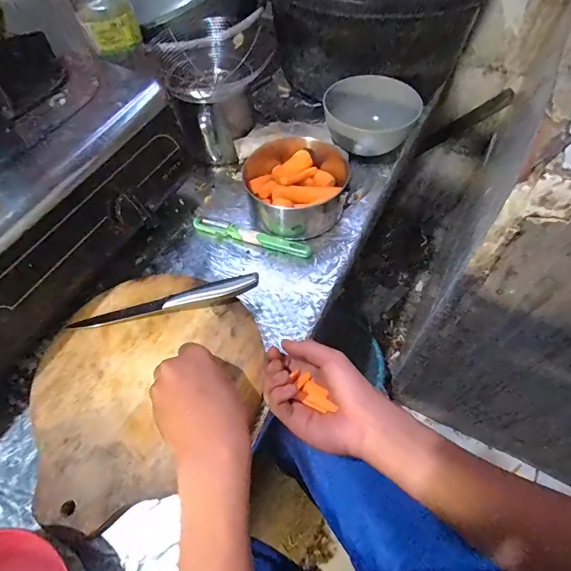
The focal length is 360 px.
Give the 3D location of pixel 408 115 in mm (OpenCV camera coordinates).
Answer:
(195, -270, 579)

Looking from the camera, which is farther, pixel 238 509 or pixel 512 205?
pixel 512 205

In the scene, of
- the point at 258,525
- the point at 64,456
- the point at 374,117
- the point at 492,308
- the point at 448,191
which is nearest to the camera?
the point at 64,456

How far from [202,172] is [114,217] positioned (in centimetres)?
21.7

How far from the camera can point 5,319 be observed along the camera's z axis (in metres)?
0.401

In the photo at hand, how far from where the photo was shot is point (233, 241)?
0.508 m

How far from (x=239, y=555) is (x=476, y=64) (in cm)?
104.0

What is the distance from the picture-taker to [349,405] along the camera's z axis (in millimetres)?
316

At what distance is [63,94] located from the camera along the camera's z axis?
1.361ft

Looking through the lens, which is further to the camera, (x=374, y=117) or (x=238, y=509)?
(x=374, y=117)

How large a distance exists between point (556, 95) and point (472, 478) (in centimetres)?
40.4

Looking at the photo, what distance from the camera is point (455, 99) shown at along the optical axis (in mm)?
936

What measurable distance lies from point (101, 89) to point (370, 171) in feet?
1.265

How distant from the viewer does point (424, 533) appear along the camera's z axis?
35.5 cm

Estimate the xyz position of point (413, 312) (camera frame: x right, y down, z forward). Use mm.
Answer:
(393, 84, 1120)

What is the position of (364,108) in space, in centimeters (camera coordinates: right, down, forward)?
(13.1, -29.2, 60.0)

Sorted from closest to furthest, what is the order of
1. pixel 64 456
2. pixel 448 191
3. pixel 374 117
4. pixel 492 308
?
pixel 64 456, pixel 492 308, pixel 374 117, pixel 448 191

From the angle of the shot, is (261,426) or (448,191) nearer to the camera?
(261,426)

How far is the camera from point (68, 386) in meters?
0.384

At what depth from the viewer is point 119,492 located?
333 millimetres

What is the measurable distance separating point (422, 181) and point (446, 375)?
2.347 ft

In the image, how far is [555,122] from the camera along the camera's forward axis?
0.377 metres
